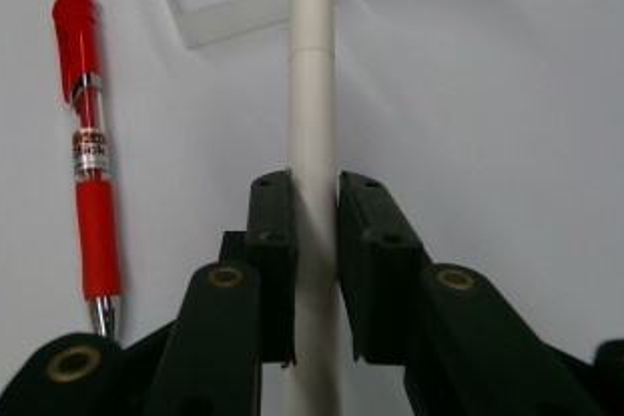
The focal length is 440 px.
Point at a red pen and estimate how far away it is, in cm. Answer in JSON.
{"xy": [75, 13], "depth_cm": 17.0}
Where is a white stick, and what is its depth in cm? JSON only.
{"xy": [309, 386], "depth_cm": 8.2}
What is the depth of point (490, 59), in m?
0.177
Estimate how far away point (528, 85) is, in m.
0.174
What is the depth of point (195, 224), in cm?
15.2
